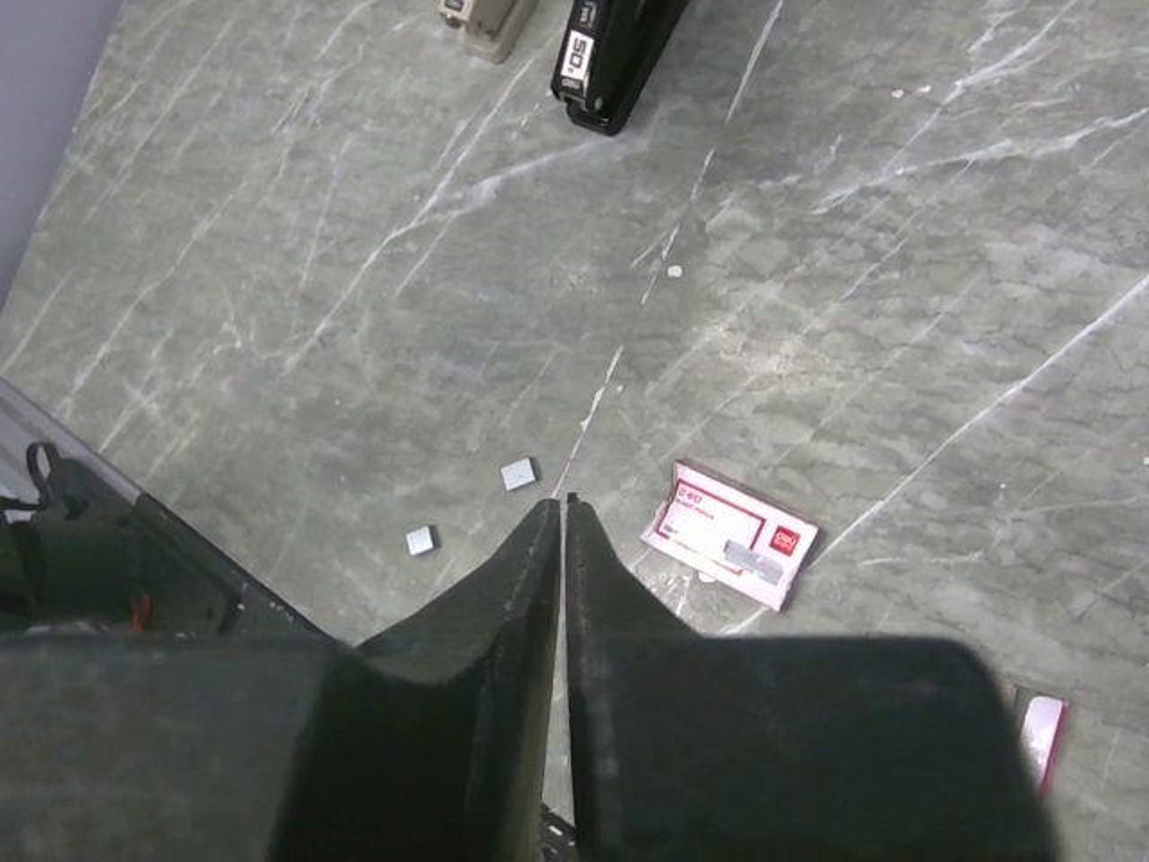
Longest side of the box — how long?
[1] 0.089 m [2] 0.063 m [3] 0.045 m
2
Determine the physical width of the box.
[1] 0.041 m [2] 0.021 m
1
